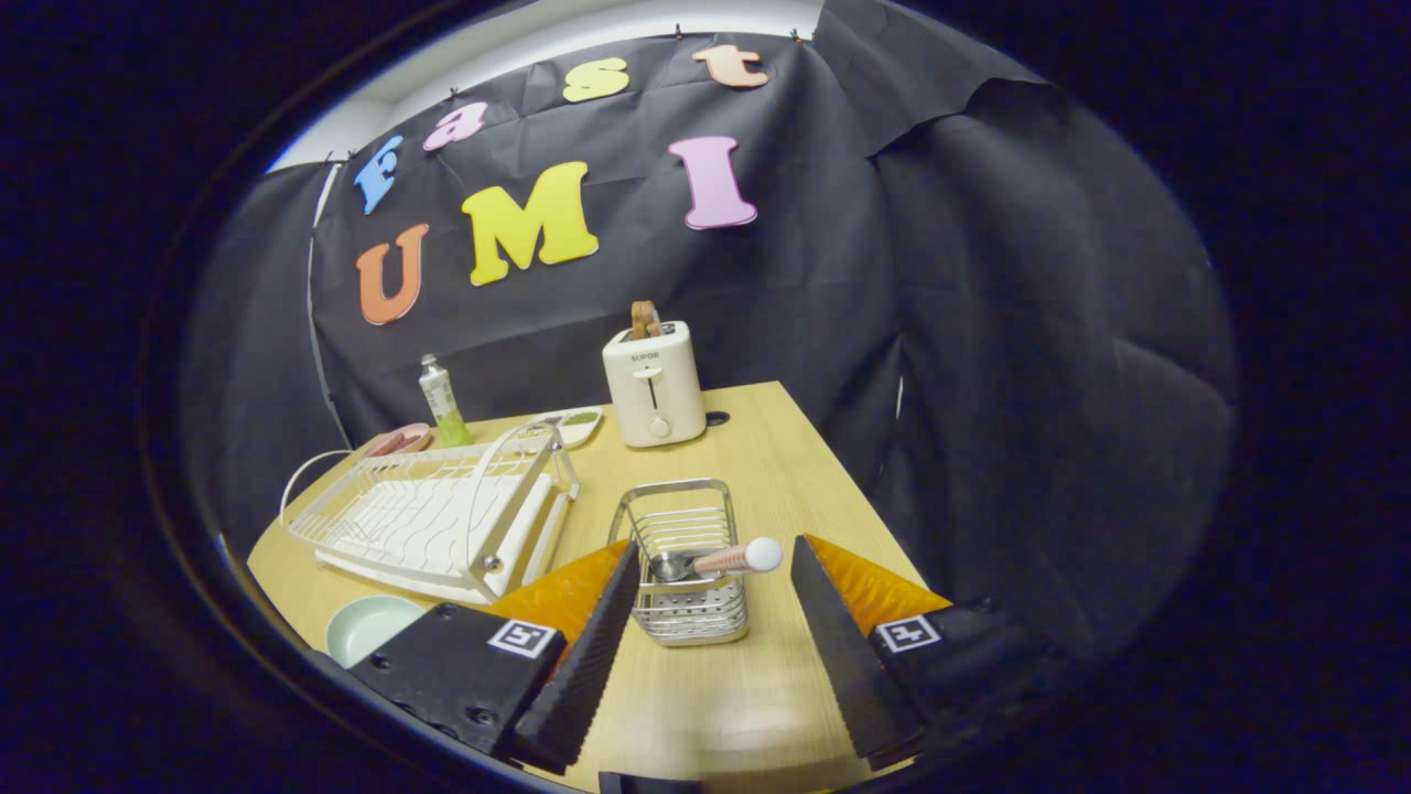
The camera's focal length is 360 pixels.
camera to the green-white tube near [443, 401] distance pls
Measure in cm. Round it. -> around 52cm
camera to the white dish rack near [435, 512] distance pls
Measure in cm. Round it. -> around 33cm
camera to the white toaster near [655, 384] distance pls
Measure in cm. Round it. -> around 45cm
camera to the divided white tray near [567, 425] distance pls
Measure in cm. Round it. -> around 61cm
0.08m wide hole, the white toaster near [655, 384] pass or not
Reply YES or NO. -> NO
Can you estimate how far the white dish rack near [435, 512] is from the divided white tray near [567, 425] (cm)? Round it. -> around 32cm
